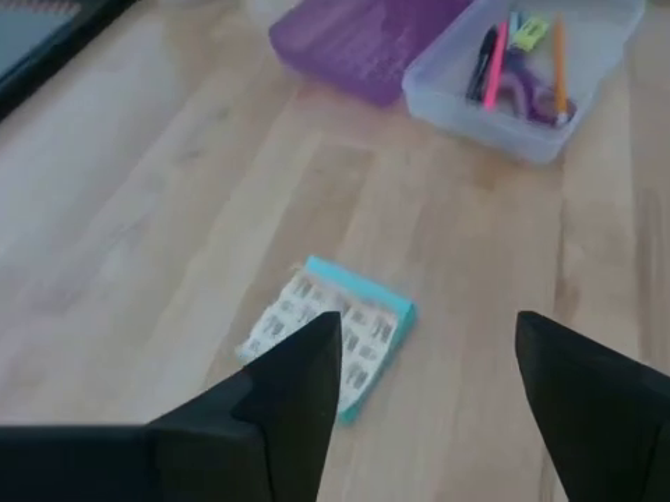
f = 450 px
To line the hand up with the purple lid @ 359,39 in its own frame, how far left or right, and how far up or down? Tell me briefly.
You'd move 1.6 inches to the left and 3.9 inches up.
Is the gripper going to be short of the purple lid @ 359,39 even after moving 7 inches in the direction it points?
Yep
